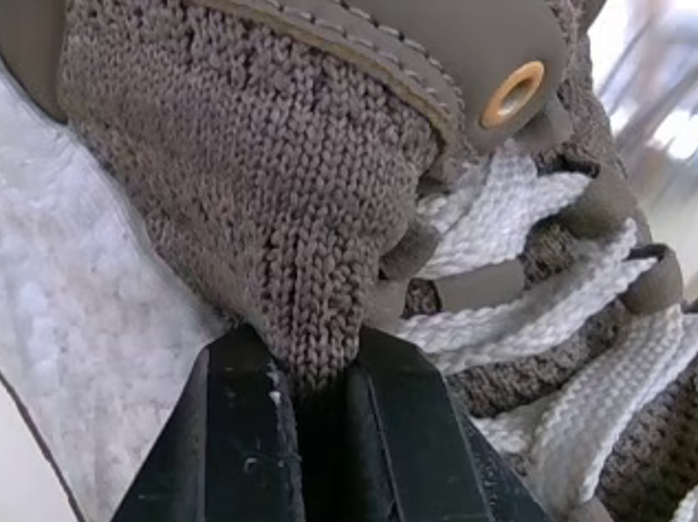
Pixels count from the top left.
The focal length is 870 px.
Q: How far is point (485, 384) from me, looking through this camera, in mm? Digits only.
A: 102
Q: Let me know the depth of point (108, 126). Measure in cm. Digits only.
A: 9.3
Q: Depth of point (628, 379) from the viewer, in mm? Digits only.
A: 101
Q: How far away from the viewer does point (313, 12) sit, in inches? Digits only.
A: 3.1
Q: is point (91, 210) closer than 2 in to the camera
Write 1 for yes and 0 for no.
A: 0
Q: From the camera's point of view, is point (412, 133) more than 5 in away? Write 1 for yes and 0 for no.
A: 0
